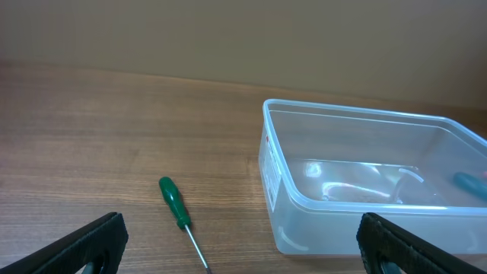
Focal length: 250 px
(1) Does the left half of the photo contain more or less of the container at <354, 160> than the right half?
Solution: less
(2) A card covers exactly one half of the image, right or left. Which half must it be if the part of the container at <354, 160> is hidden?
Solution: right
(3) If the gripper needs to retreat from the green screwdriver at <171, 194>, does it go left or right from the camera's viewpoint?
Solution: right
